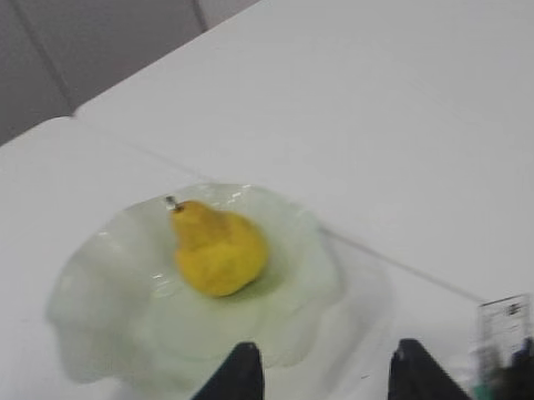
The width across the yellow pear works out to 7.2 cm.
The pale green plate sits 43.8 cm from the camera.
